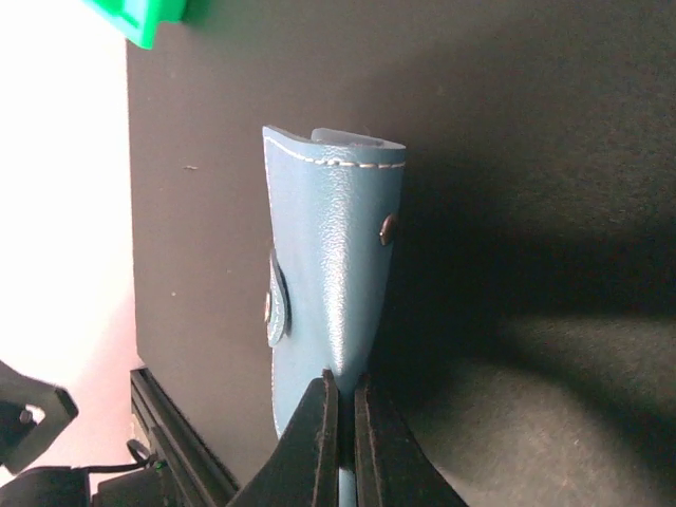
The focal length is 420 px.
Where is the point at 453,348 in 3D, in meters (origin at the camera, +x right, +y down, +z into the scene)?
(0.034, 0.026, 0.117)

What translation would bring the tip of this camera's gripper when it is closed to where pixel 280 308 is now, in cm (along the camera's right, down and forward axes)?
(-1.8, -1.8, 2.5)

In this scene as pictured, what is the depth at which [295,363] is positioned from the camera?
117 millimetres

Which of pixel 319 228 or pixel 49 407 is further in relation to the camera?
pixel 49 407

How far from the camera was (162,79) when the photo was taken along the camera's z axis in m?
0.414

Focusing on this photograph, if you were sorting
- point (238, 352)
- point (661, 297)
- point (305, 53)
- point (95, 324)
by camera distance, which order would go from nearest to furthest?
point (661, 297)
point (305, 53)
point (238, 352)
point (95, 324)

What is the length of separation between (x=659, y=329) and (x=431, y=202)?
0.063 m

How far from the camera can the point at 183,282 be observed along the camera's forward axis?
36.8 centimetres

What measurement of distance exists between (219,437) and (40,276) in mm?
462

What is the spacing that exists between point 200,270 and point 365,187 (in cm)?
27.1

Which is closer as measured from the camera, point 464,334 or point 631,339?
point 631,339

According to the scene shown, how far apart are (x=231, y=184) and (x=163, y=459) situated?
307 millimetres

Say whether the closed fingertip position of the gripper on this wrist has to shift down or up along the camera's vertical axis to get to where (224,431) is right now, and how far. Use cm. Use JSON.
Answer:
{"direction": "down", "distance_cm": 9.1}

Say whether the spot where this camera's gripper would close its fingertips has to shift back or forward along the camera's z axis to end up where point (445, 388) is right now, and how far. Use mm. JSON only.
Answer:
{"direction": "forward", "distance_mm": 25}

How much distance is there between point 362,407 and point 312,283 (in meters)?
0.027

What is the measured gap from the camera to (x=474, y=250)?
110 millimetres

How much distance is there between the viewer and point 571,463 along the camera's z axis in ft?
0.298

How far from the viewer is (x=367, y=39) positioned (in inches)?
5.66

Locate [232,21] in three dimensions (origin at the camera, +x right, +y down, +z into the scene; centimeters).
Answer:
(-6.1, -14.1, 24.8)

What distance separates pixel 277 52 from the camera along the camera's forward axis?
20.0 cm

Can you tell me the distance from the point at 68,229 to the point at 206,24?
463 mm

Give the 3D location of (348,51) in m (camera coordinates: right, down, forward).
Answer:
(0.005, -0.076, 0.153)

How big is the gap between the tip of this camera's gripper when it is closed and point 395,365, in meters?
0.046

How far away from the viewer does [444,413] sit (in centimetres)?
12.2

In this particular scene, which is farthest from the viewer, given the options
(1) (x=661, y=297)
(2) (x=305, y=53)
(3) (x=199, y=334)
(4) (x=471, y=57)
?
(3) (x=199, y=334)

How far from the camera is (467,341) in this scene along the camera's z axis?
11.3cm

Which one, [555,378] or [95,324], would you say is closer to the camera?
[555,378]
